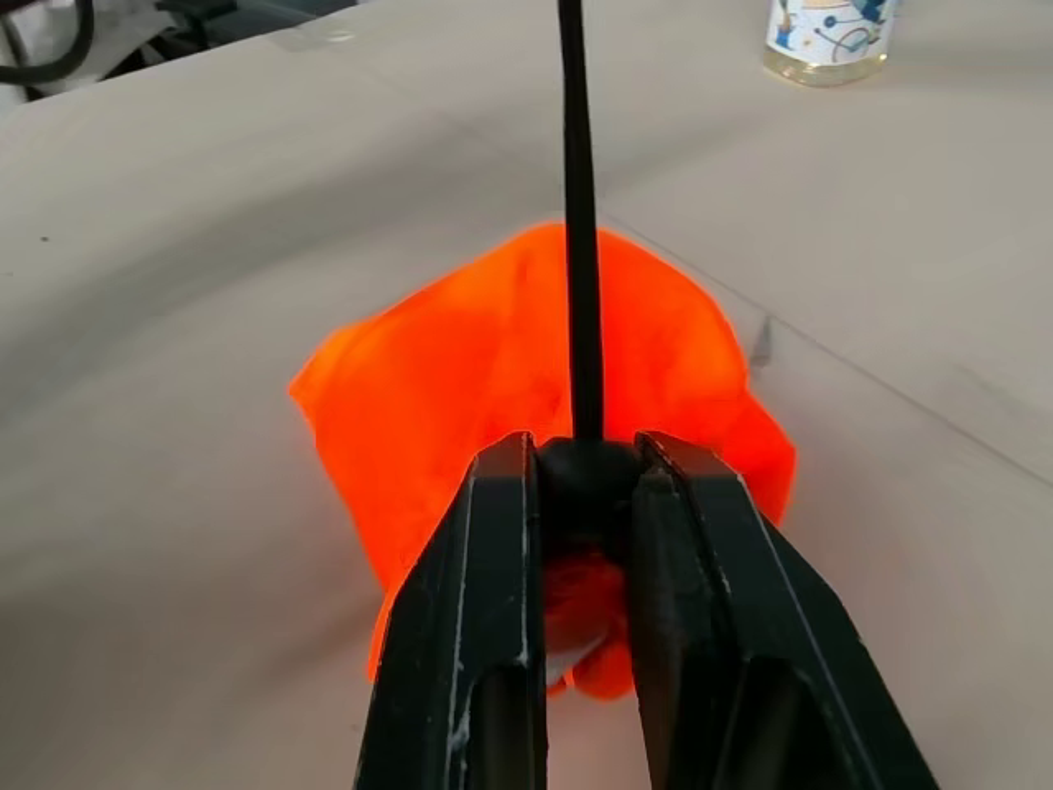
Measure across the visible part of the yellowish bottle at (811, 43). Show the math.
Actual size ≈ 6.9 cm
Opposite edges: (767, 43), (887, 43)
Apparent size = 887 - 767 = 120 px
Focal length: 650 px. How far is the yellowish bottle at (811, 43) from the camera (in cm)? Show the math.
Depth = focal length × actual size / apparent size = 650 × 6.9 / 120 = 37.4 cm
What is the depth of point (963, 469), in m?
0.20
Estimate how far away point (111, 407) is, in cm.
24.1
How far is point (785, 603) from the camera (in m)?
0.06
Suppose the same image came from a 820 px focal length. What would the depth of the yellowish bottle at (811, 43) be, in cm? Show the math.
Depth = focal length × actual size / apparent size = 820 × 6.9 / 120 = 47.1 cm
